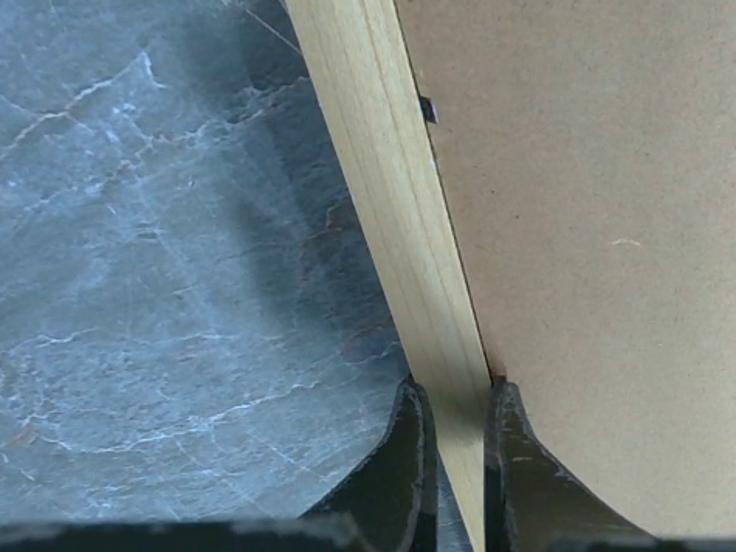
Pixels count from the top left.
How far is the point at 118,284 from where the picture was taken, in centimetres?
Approximately 14.0 cm.

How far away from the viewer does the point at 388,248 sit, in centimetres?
Approximately 12.4 cm.

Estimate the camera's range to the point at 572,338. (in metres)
Approximately 0.146 m.

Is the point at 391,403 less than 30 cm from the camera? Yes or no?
Yes.

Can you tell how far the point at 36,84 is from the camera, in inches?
Approximately 4.8 in.

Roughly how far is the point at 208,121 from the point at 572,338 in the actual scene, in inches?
Approximately 3.4 in.

